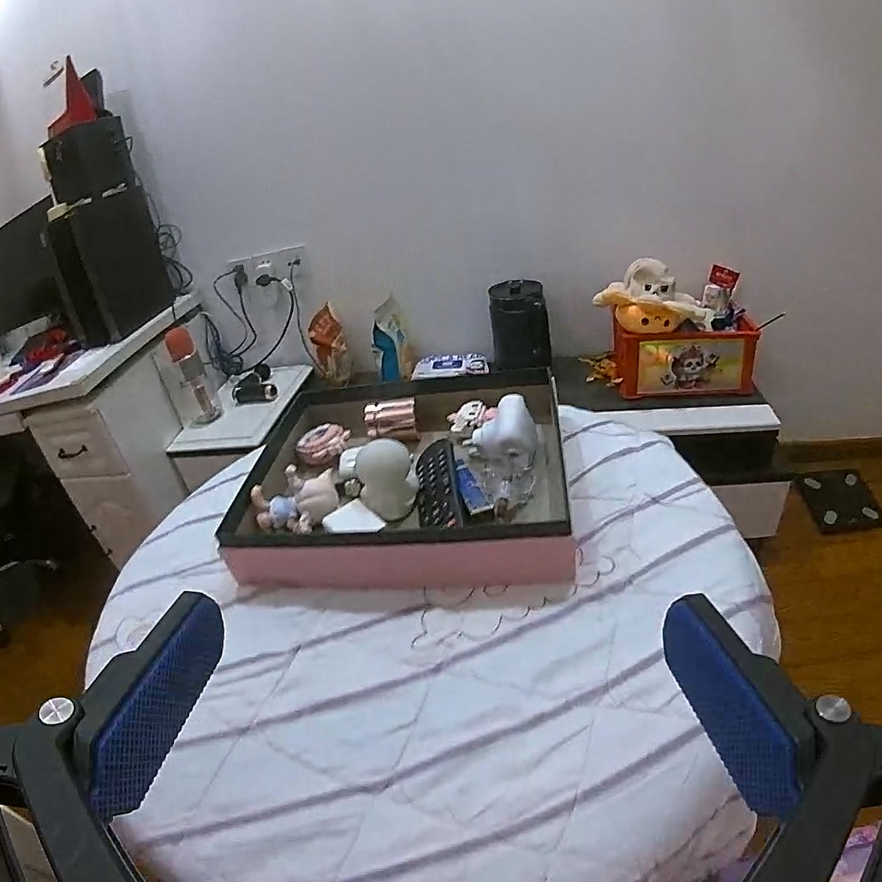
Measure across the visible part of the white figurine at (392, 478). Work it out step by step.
True size ≈ 4.6 cm
Edge pixels: (361, 484), (412, 475)
Apparent size = √((412 - 361)² + (484 - 475)²) = 52 px
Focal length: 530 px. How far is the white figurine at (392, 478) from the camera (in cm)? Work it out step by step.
Distance from the camera = focal length · true size / apparent size = 530 · 4.6 / 52 = 46.9 cm
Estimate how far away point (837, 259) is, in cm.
106.9
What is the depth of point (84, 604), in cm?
145.0
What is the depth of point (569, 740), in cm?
27.6
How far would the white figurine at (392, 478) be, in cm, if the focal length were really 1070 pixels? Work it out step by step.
Distance from the camera = focal length · true size / apparent size = 1070 · 4.6 / 52 = 94.7 cm
